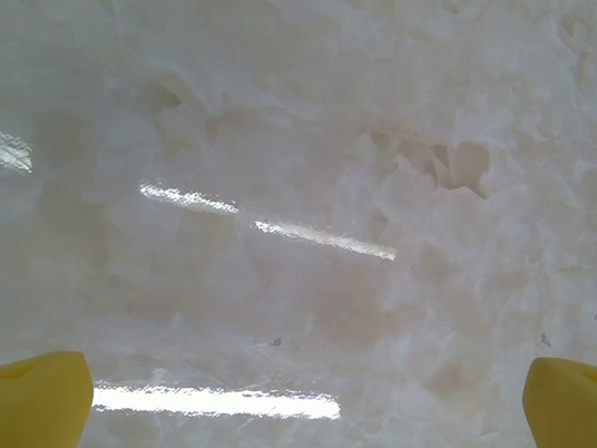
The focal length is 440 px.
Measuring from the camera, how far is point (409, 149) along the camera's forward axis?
209 mm

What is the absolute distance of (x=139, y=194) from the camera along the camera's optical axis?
0.16 metres

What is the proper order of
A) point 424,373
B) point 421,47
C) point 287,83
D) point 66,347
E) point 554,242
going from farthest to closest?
1. point 554,242
2. point 424,373
3. point 421,47
4. point 287,83
5. point 66,347

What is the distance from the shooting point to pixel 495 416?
257 millimetres

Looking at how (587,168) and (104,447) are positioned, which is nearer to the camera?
(104,447)

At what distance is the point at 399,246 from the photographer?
0.21 meters

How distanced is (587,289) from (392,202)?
0.17m

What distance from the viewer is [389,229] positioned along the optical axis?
210 millimetres

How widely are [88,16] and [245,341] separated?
0.14 metres

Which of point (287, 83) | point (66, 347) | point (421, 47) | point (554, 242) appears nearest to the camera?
point (66, 347)

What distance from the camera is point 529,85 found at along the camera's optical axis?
0.24m

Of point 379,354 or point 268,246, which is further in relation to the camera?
point 379,354

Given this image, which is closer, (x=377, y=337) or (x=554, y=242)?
(x=377, y=337)

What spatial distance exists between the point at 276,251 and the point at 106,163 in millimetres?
75

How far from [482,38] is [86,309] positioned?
22.0cm

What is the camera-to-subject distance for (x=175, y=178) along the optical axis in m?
0.17

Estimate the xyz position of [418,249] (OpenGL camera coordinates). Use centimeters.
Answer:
(6.0, -1.2, -21.8)

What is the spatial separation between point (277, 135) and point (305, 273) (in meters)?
0.06

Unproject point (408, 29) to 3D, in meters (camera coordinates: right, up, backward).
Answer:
(0.051, 0.090, -0.201)

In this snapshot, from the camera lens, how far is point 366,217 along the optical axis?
0.669ft

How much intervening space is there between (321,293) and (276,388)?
0.05 meters

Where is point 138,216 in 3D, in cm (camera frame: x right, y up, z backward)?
(-5.9, 0.3, -16.3)

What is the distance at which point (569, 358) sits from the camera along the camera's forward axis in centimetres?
28.0
